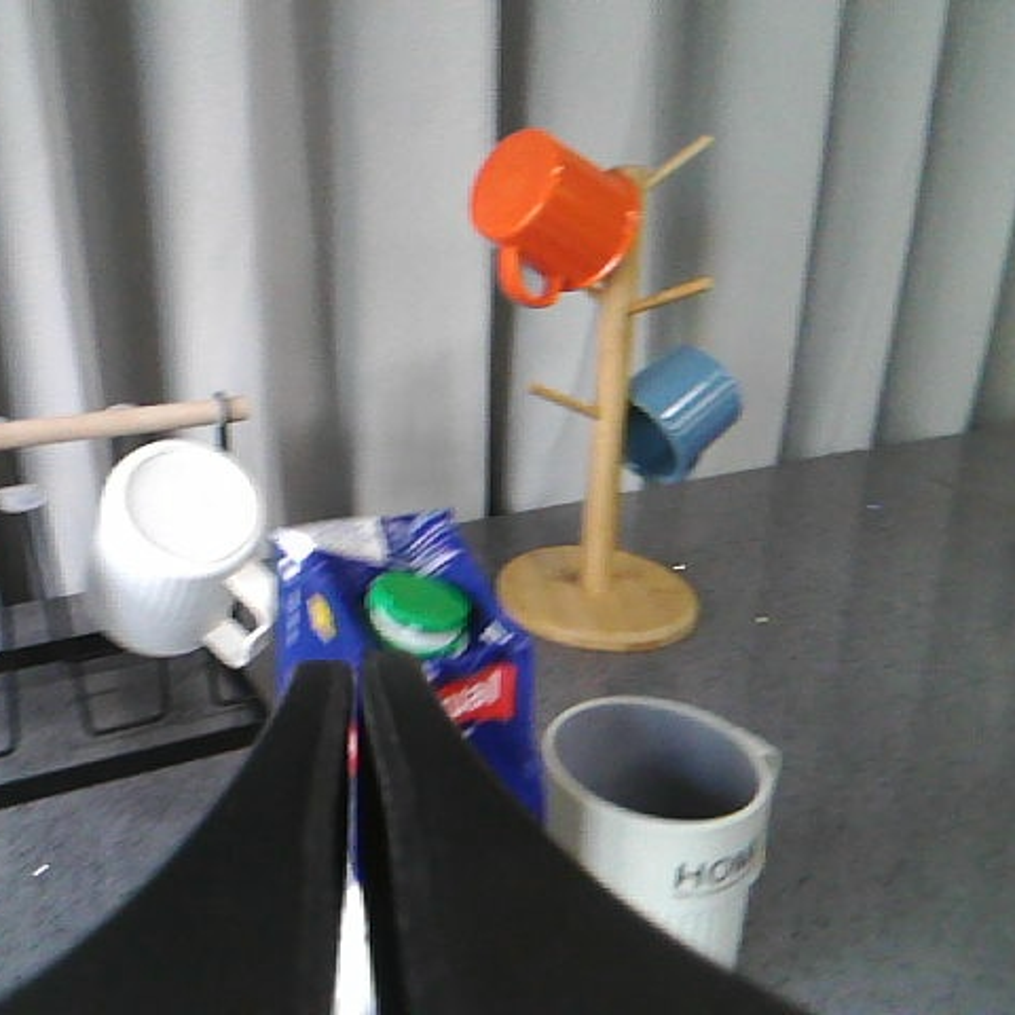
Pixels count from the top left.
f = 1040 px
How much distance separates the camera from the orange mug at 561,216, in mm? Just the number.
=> 551
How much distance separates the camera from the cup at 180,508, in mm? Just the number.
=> 477
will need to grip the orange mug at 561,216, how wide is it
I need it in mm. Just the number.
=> 91
